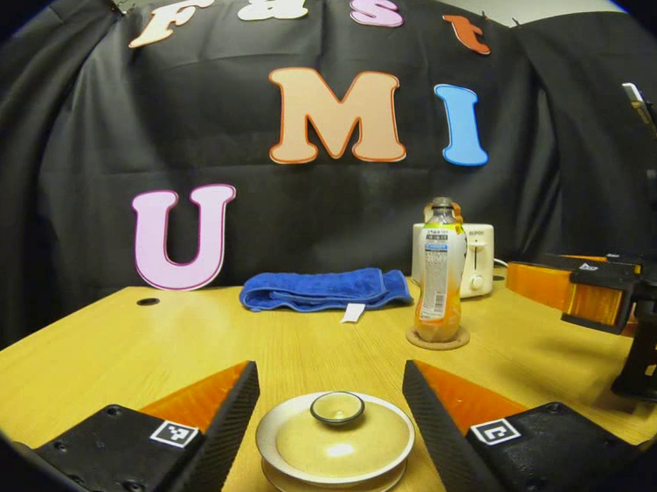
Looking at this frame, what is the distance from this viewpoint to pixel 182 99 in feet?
1.939

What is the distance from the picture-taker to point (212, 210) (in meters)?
0.645

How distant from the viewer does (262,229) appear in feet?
2.167

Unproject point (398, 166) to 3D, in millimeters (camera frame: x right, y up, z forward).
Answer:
(177, 230, 666)

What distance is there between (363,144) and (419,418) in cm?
66.6

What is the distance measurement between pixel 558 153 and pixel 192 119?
105.8cm

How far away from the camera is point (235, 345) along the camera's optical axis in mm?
329

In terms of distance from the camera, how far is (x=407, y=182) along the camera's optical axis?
671 mm

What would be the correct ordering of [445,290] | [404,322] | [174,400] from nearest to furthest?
[174,400]
[445,290]
[404,322]

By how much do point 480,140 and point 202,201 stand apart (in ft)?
2.505

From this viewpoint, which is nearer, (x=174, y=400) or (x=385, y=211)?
(x=174, y=400)

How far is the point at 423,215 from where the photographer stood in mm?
686

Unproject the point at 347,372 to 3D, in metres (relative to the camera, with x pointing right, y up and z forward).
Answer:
(0.019, -0.148, 0.263)

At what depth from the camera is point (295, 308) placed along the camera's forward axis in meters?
0.476

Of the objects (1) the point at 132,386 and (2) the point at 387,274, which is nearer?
(1) the point at 132,386

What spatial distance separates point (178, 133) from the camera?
60.6 centimetres

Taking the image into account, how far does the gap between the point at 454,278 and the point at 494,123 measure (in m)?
0.653
